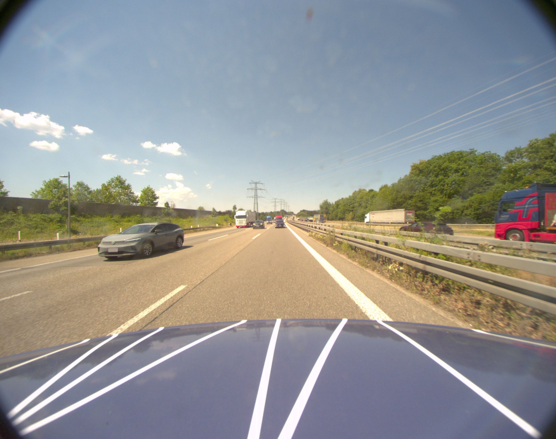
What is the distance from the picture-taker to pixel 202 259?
8814mm

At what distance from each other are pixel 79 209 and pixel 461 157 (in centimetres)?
7875

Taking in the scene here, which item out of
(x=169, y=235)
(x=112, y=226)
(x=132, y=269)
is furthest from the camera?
(x=112, y=226)

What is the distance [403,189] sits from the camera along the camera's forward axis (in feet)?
184

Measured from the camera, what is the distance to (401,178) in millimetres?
59568

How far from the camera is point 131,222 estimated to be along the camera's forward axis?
37.6 m

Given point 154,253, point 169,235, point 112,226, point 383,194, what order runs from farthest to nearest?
point 383,194, point 112,226, point 169,235, point 154,253

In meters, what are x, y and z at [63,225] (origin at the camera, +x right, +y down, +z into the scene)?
(-29.94, 0.58, 27.09)

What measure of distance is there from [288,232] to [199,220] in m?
44.5

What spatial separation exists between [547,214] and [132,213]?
5438 cm

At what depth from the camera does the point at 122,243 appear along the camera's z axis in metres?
8.39

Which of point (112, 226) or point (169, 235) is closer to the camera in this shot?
point (169, 235)

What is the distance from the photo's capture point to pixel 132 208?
40582 millimetres

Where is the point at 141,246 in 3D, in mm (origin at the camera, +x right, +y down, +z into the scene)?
(-6100, 1097, 8621)

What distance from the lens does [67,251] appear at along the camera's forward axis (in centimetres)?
1221

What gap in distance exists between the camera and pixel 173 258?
30.0ft

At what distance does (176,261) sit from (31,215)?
32.6m

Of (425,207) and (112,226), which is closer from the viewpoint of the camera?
(112,226)

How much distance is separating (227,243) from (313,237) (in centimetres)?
696

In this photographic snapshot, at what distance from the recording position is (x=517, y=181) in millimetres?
33546

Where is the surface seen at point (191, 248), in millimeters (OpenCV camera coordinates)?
(-5640, 1713, 12558)

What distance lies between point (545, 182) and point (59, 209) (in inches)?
2750

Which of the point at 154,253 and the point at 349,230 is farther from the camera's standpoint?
the point at 349,230
